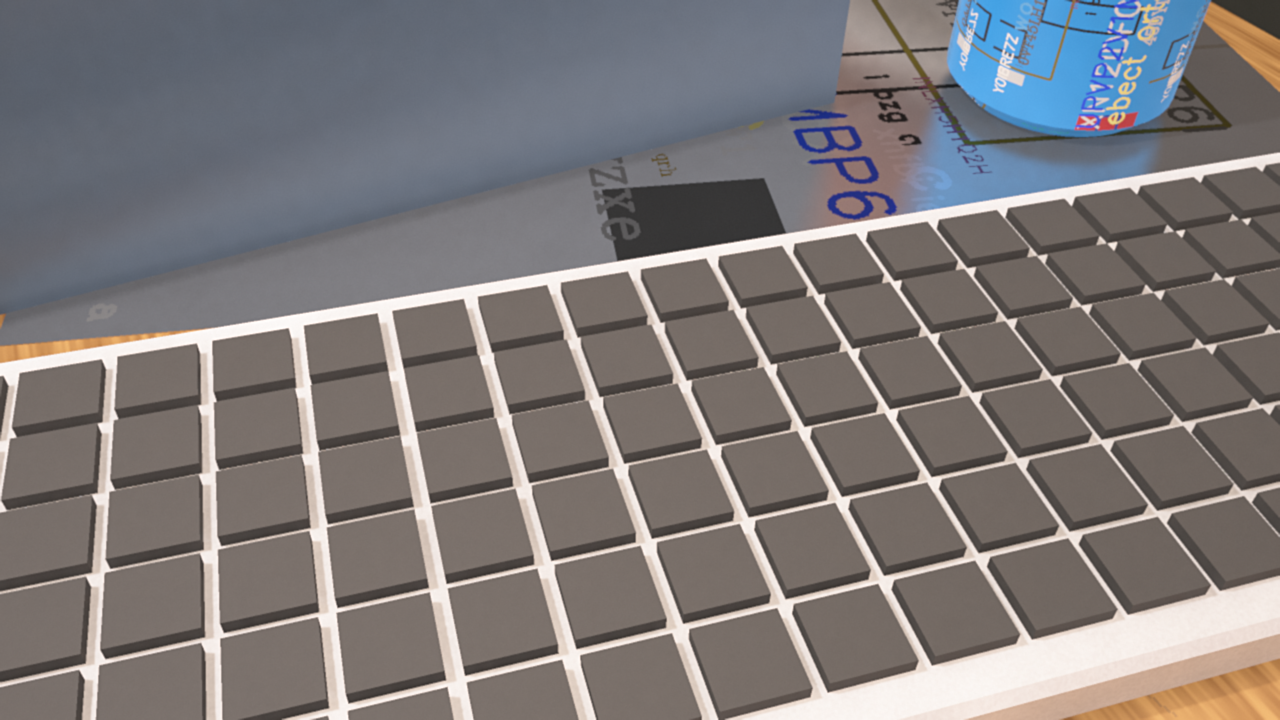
What is the depth value of pixel (657,41) in millimetres? Roughly is fine. Number only.
307
Seen from the camera, which is farther off, pixel (807,322) or pixel (127,568)?
pixel (807,322)
Checking: how far is pixel (737,596) from my camera right now in millimetres? Roughly is fine. Number only.
198
What's the range from the camera to pixel (60,141) in millimetres? Roughly is fine. Number only.
253
Give the depth of pixel (915,204) relative to the camera. [millimetres] Roughly is fine. Number only.
313
Estimate how far from the lens pixel (706,584) is. [millimetres] Roughly is fine. Number only.
200
